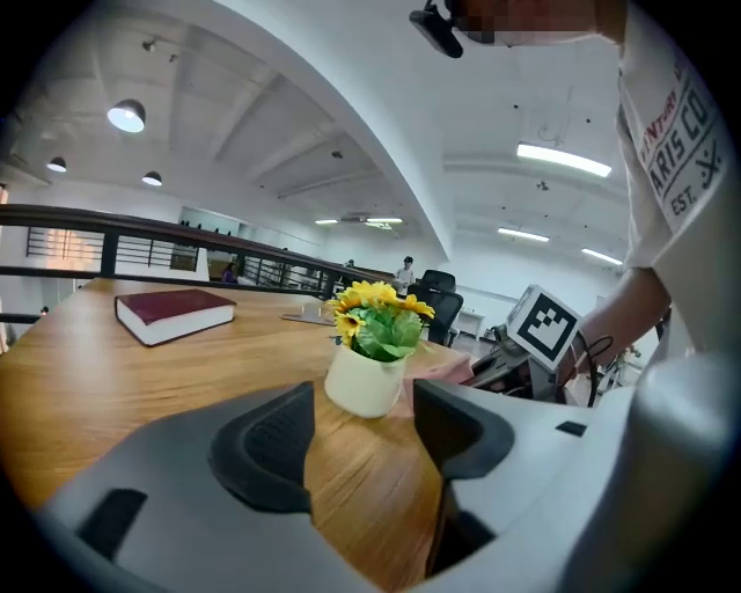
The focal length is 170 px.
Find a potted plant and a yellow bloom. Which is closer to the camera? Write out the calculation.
Potted plant: at (379, 326), depth: about 22.1 cm
Yellow bloom: at (415, 306), depth: about 24.4 cm
Depths: 22.1 < 24.4
Closer to the camera: potted plant
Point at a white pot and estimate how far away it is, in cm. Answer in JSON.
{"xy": [364, 386], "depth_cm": 19.5}
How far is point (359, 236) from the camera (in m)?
6.15
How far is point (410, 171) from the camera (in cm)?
192.2
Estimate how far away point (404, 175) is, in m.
1.82
